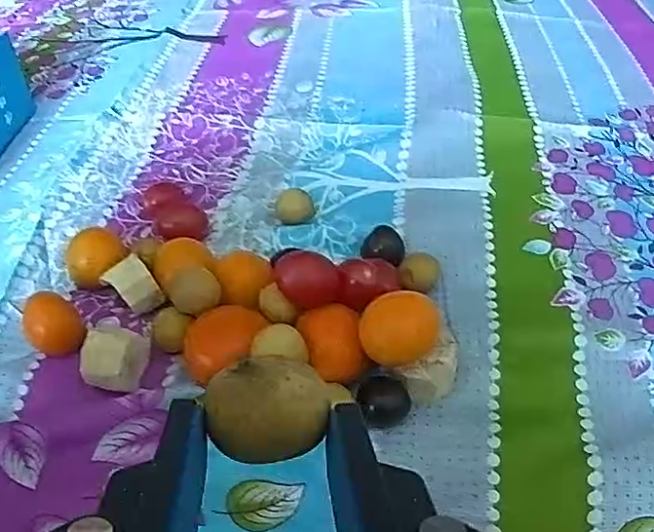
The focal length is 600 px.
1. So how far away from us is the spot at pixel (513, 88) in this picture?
482 millimetres
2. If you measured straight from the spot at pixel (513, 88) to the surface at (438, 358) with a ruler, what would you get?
301 millimetres
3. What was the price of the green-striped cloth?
The price of the cloth cannot be determined from the photo.
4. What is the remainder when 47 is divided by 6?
The remainder when 47 is divided by 6 is 5.
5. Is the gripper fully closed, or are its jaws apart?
The gripper's jaws are apart, with a brownish round object between them.
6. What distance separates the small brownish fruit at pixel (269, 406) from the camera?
115 millimetres
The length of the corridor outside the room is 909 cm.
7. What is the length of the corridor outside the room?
909 cm.
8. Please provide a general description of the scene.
A group of round, fruit-like objects in orange, red, dark and brownish tones lies on a colourful patterned cloth, together with a few pale, block-shaped pieces. The dark jaws of a gripper are visible at the bottom of the image. The cloth has stripes and printed leaf and branch designs.
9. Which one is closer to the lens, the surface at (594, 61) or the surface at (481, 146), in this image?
the surface at (481, 146)
